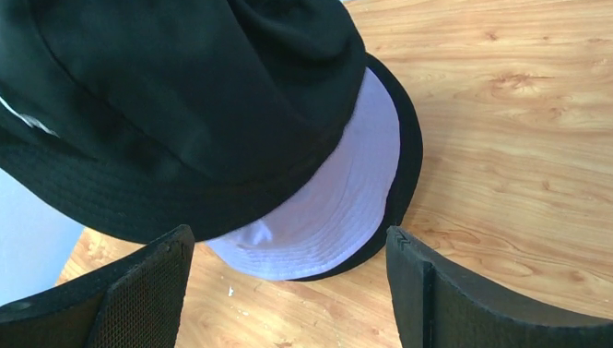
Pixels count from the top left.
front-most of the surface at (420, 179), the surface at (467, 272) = the surface at (467, 272)
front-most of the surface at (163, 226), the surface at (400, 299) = the surface at (400, 299)
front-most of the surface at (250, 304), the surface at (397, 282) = the surface at (397, 282)
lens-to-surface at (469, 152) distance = 415 mm
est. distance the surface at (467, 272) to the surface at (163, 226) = 164 mm
